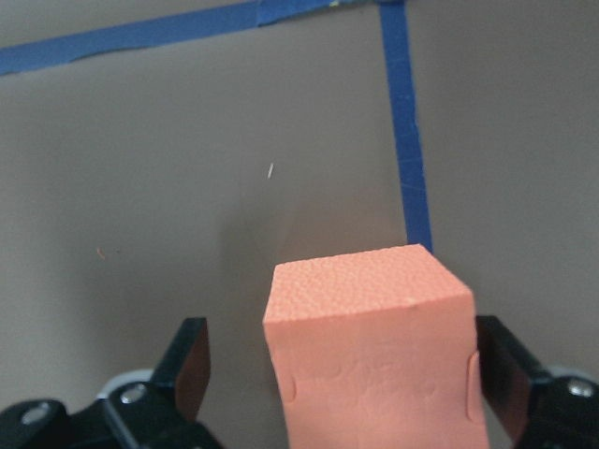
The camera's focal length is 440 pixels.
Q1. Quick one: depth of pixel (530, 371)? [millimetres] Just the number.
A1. 110

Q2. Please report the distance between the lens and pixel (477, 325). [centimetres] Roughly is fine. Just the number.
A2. 14

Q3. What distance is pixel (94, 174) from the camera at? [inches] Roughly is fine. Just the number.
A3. 7

